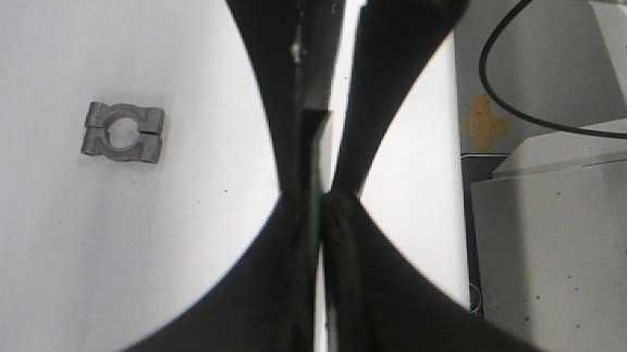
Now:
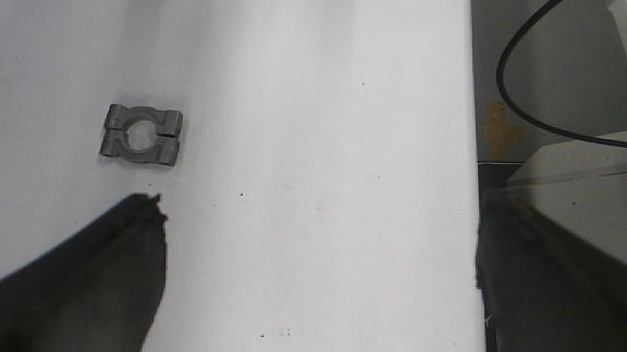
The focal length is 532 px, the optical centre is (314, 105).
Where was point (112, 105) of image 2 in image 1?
[93, 103]
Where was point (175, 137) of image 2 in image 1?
[158, 134]
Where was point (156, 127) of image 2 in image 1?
[137, 125]
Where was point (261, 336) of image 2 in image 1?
hidden
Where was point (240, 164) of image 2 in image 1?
[223, 160]
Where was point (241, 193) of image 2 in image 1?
[225, 190]
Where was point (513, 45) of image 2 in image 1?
[495, 37]
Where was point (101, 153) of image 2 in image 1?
[83, 152]
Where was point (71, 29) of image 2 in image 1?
[49, 27]
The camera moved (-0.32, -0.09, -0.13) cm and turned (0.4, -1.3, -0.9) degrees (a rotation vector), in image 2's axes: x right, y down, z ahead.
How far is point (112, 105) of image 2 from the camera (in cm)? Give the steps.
In image 1: (93, 103)
Lens distortion: small
Without the rotation = (93, 103) rotated by (-0.4, 1.3, 0.9) degrees = (107, 103)
Shift in x = 107 - 112 = -5 px, too small to triangulate
Depth by eye ~ 38.4 cm
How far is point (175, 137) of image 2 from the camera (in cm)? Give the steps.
In image 1: (158, 134)
Lens distortion: small
Without the rotation = (158, 134) rotated by (-0.4, 1.3, 0.9) degrees = (171, 135)
Shift in x = 171 - 175 = -4 px, too small to triangulate
Depth by eye ~ 37.7 cm
